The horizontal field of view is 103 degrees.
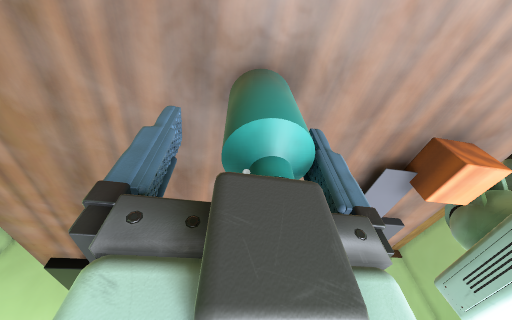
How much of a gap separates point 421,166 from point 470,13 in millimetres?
156

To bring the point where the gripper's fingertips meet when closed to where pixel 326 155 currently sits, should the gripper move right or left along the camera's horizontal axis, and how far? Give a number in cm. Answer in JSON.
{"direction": "right", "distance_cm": 5.3}

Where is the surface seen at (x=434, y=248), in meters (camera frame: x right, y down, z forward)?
(1.571, 0.779, 1.786)

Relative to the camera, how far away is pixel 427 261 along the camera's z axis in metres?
1.83

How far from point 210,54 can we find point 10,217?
0.40 meters

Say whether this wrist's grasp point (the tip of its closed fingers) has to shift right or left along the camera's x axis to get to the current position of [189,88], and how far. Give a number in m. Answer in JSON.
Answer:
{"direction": "left", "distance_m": 0.055}

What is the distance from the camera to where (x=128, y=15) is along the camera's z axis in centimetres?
15.3

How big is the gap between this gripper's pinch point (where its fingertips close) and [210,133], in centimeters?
8.0

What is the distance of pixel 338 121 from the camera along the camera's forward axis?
22.1 cm

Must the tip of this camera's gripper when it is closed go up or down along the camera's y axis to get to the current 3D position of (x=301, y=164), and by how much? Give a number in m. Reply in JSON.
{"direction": "down", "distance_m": 0.023}

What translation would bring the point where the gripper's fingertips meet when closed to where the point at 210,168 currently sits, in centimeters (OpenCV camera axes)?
(-5.0, 3.1, 10.1)

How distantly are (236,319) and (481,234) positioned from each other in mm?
664

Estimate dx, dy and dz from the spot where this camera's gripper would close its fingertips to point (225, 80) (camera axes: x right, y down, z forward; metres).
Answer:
(-0.020, -0.053, 0.030)

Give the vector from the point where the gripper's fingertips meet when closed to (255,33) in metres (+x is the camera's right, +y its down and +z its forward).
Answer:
(0.007, -0.082, 0.007)

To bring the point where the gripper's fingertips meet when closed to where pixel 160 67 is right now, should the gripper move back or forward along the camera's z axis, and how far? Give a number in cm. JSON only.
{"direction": "forward", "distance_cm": 2.1}

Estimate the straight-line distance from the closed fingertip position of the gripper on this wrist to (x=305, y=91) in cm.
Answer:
8.3

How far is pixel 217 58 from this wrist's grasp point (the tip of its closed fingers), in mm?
74

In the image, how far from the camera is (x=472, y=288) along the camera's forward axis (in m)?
0.41

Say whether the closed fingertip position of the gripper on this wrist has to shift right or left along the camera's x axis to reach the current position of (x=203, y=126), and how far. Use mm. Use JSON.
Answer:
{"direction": "left", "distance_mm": 48}

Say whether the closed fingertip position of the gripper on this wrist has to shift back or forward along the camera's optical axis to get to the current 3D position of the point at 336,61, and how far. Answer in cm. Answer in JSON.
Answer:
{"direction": "forward", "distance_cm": 2.4}
